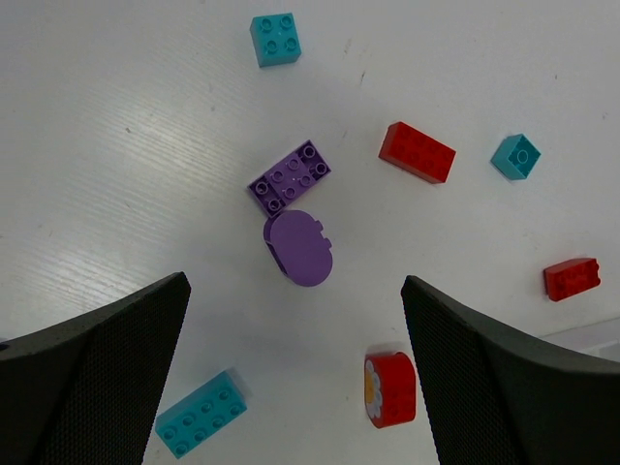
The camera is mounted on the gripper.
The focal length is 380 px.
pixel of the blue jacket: Not in view.
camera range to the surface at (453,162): 0.361 metres.
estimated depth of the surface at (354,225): 0.336 metres.
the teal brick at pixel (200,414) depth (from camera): 0.290 metres.
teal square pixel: (274,39)
